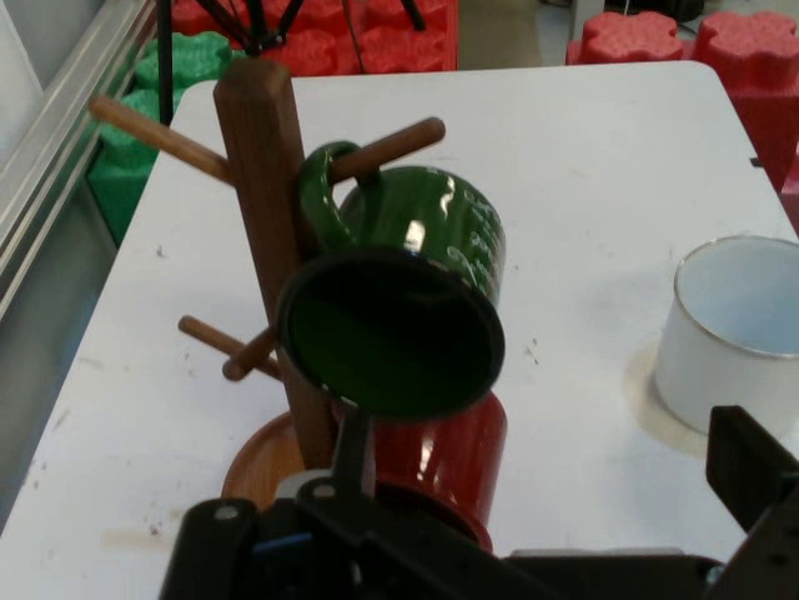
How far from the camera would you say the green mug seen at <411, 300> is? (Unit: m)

Around 0.361 m.

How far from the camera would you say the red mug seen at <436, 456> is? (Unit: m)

Around 0.373 m.

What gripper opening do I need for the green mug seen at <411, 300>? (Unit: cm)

It measures about 7.3 cm.

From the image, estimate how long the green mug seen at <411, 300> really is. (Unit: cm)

10.5 cm.

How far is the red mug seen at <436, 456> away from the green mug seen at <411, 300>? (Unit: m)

approx 0.079 m

